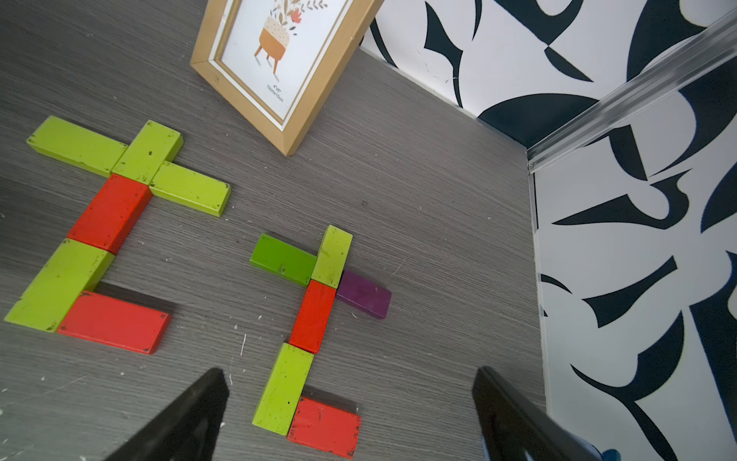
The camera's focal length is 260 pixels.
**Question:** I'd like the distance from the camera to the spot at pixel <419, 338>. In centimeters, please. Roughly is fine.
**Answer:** The spot at pixel <419, 338> sits about 29 centimeters away.

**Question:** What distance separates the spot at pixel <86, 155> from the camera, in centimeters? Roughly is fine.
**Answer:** 22 centimeters from the camera.

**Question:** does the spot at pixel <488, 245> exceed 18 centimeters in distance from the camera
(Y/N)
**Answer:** Y

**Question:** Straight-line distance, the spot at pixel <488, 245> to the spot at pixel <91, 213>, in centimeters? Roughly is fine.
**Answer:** Just about 44 centimeters.

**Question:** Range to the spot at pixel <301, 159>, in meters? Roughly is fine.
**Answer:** 0.31 meters from the camera.

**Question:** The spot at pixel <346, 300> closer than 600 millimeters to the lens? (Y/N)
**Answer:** Y

